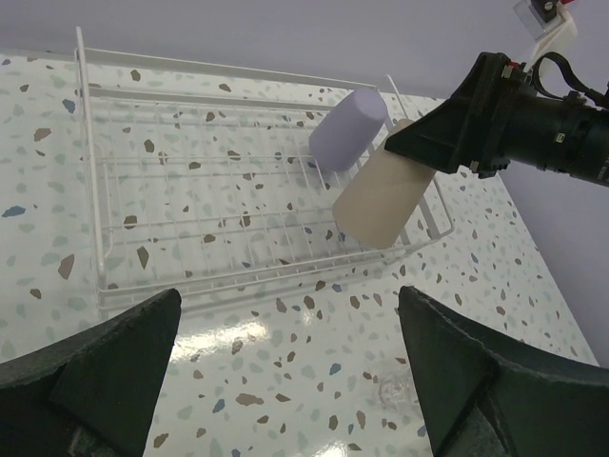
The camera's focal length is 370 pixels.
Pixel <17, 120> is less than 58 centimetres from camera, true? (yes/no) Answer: Yes.
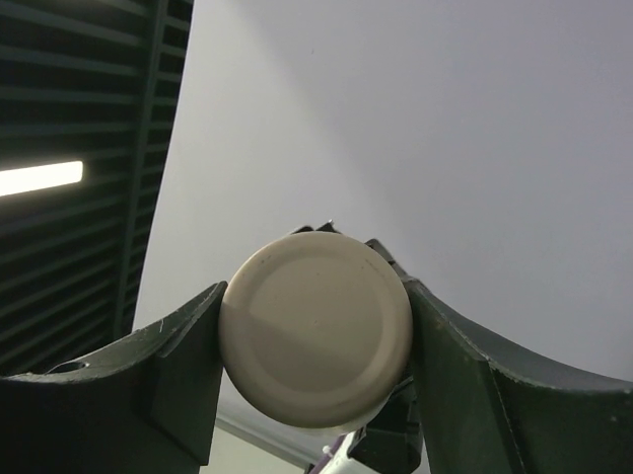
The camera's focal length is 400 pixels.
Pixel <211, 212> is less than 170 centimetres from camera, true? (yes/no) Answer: Yes.
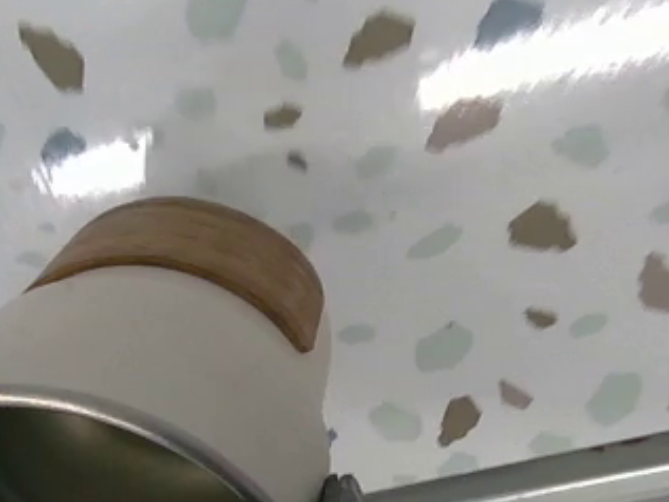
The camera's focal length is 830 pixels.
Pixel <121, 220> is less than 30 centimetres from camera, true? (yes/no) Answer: Yes.
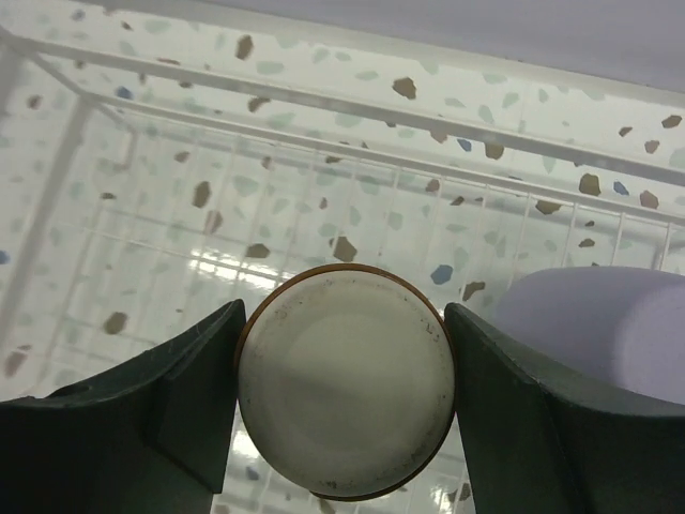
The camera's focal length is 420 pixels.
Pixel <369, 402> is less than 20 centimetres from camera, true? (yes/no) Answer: Yes.
